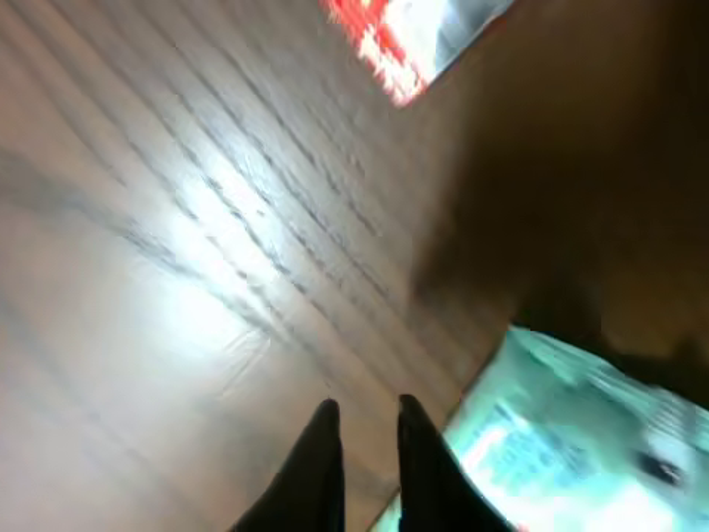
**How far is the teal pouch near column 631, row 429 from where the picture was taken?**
It's 10.5 cm away.

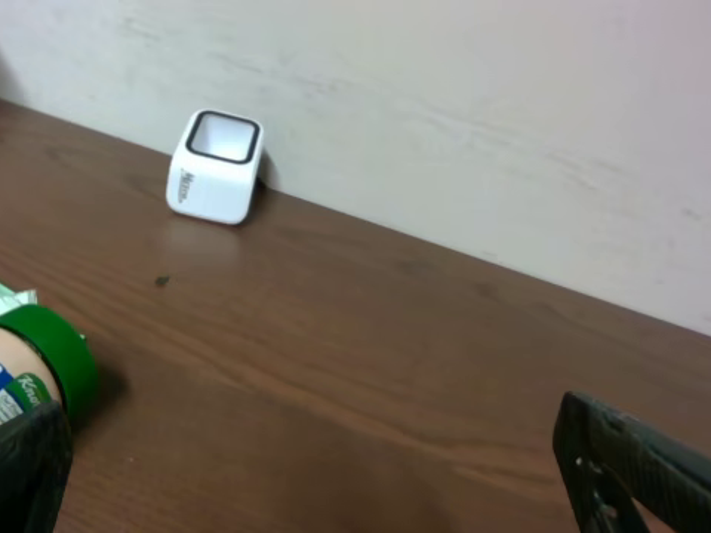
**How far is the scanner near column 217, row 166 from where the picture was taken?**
It's 46.2 cm away.

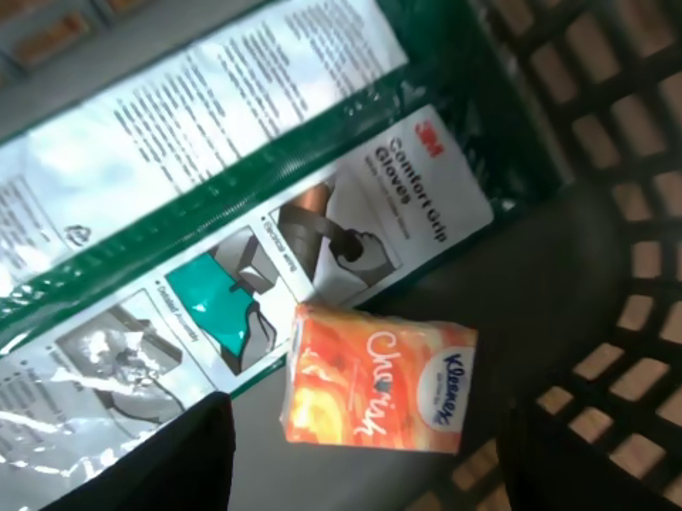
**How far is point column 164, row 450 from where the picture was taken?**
It's 7.0 cm away.

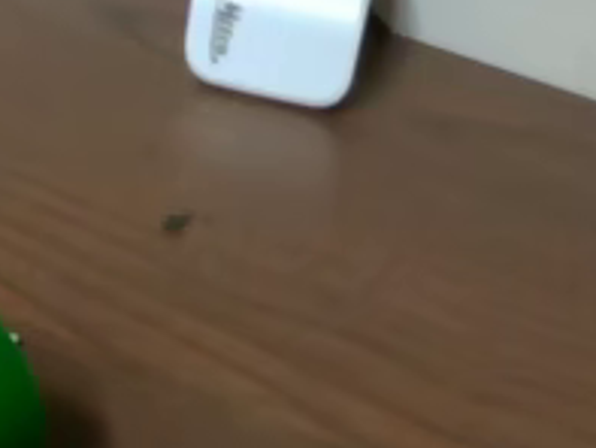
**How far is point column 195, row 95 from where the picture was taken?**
It's 50.5 cm away.

